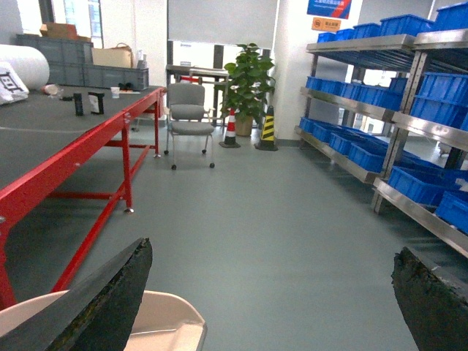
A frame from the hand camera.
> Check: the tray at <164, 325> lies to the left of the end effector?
yes
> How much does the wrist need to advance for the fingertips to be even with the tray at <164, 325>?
About 0.082 meters along the axis.
